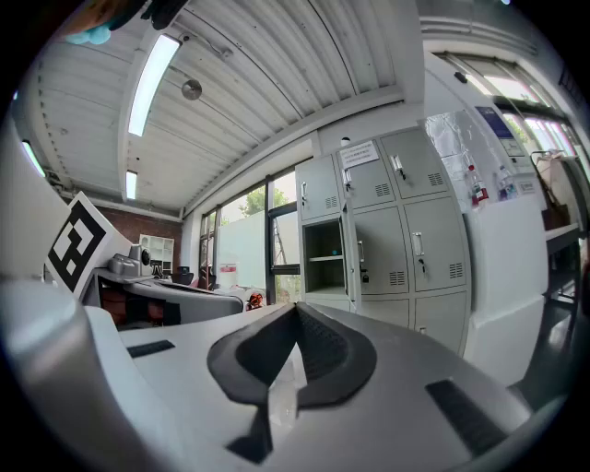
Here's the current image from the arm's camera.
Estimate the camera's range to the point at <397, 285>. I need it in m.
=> Around 0.537 meters.
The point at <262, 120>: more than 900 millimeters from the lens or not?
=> Yes
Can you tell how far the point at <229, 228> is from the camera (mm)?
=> I'd estimate 2748 millimeters.
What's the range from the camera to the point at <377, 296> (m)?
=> Close to 0.578 meters.
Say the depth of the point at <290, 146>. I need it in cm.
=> Around 165.6 centimeters.
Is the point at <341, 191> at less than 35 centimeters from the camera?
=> No
